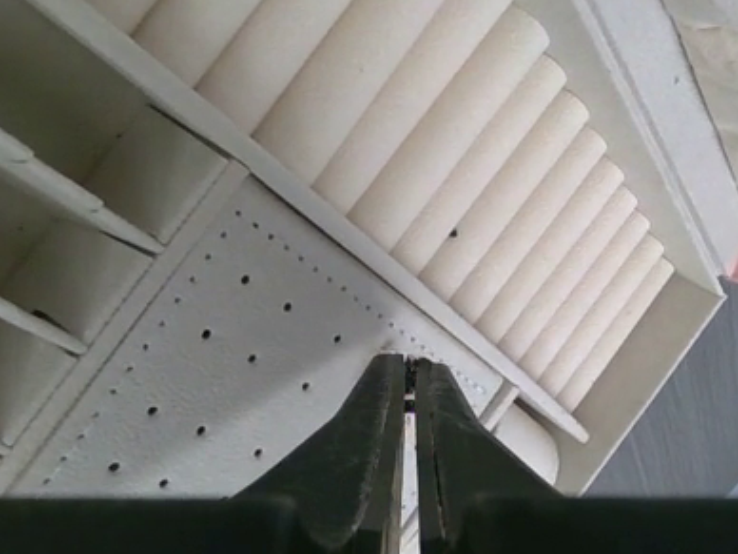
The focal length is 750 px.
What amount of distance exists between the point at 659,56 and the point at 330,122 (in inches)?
3.22

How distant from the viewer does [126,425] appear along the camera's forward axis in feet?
0.427

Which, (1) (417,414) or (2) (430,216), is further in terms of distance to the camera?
(2) (430,216)

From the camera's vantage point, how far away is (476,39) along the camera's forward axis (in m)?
0.149

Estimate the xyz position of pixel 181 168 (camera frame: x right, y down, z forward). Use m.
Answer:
(-0.030, -0.018, 0.123)

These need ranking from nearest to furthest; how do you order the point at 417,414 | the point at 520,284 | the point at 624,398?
the point at 417,414, the point at 520,284, the point at 624,398

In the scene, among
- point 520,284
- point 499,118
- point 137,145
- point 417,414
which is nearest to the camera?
point 417,414

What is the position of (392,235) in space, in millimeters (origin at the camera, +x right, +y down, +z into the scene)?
(5, -9, 158)

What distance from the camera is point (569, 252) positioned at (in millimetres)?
200

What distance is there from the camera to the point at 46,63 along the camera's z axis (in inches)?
5.20

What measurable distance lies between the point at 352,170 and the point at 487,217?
43 mm

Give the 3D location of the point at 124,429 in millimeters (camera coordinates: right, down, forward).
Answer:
(-42, 26, 130)

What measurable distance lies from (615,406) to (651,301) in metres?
0.035

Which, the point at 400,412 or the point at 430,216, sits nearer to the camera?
the point at 400,412

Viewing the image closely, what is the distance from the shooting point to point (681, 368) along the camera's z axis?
425 millimetres

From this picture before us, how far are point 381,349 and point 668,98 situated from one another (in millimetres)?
91

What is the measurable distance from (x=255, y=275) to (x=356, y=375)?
1.52 inches

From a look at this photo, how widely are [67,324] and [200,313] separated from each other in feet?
0.069

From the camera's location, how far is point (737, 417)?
509 mm

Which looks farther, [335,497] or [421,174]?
[421,174]

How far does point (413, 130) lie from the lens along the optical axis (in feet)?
0.494

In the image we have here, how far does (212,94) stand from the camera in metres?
0.126

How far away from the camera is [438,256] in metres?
0.172
